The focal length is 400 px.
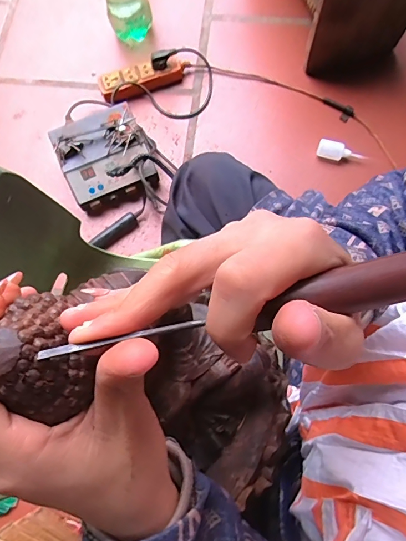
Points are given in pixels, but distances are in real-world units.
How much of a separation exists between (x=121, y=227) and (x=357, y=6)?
23.96 inches

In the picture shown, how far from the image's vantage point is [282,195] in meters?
0.572

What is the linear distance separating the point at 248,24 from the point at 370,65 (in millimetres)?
301

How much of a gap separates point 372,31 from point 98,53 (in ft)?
1.949

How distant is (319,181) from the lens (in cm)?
84.1

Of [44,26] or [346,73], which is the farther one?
[44,26]

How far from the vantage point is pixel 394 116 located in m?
0.972

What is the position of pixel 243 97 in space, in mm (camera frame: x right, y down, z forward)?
(89, -384, 882)

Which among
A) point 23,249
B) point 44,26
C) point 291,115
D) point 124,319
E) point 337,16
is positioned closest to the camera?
point 124,319

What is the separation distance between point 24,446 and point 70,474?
2.3 cm

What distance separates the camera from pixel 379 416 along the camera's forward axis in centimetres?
25.7

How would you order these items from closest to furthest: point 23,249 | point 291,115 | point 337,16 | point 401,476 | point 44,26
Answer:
point 401,476 → point 23,249 → point 337,16 → point 291,115 → point 44,26

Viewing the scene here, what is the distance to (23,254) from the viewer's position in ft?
1.315

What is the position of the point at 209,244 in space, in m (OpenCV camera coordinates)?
(0.003, -0.011, 0.161)

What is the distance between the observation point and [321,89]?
874mm

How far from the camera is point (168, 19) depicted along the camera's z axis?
0.945 meters

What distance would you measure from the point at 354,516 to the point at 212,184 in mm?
432

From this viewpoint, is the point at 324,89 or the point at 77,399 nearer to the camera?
the point at 77,399

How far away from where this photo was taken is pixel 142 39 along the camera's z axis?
3.050 feet

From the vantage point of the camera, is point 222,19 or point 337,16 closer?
point 337,16

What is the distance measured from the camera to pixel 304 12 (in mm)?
918

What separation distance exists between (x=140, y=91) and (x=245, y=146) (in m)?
0.266

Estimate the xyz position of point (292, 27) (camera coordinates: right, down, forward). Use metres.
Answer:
(0.211, -0.573, 0.936)
